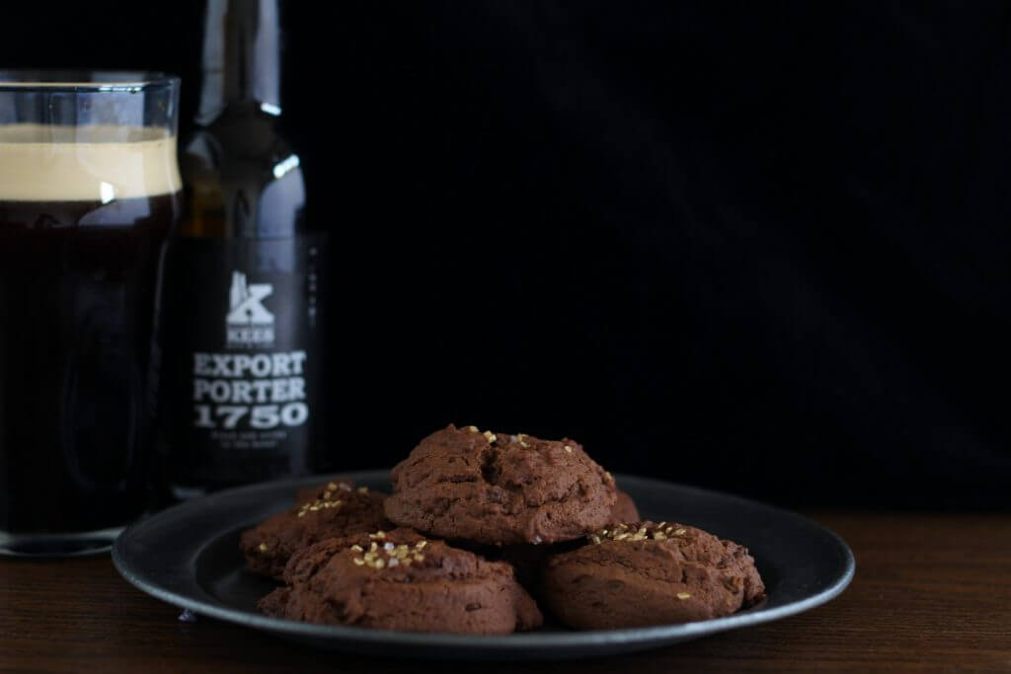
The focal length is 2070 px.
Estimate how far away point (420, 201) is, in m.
0.86
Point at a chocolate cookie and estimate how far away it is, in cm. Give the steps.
Location: (402, 587)
Edge pixels: (264, 597), (535, 603)
Size in the image = sqrt((535 - 264)^2 + (603 - 597)^2) = 271 px
Real size: about 8.3 cm
Distance from the camera = focal length * real size / size in the image = 2070 * 8.3 / 271 = 63.4 cm
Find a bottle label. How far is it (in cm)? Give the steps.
Location: (239, 358)
Edge pixels: (233, 481), (247, 241)
Size in the image = sqrt((247 - 233)^2 + (481 - 241)^2) = 240 px
Real size: about 9.2 cm
Distance from the camera = focal length * real size / size in the image = 2070 * 9.2 / 240 = 79.3 cm
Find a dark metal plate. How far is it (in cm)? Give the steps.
Location: (228, 592)
Edge pixels: (117, 566), (850, 572)
Size in the image = sqrt((850 - 117)^2 + (572 - 566)^2) = 733 px
Real size: about 24.7 cm
Distance from the camera = focal length * real size / size in the image = 2070 * 24.7 / 733 = 69.8 cm
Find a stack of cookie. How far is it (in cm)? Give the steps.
Location: (492, 546)
Edge pixels: (241, 542), (750, 558)
Size in the image = sqrt((750 - 241)^2 + (558 - 542)^2) = 509 px
Real size: about 16.1 cm
Distance from the camera = focal length * real size / size in the image = 2070 * 16.1 / 509 = 65.5 cm
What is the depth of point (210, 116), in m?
0.80
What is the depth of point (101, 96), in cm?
72.1
